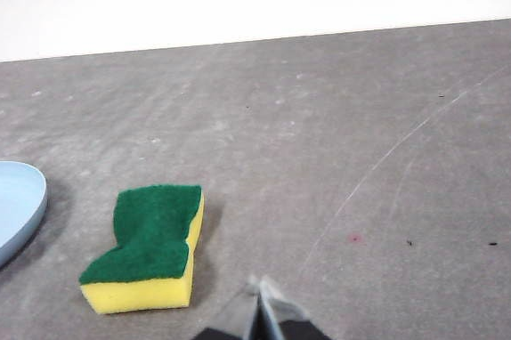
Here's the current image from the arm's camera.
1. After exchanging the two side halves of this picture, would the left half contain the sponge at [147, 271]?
No.
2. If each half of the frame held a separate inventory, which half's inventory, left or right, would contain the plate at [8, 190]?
Left.
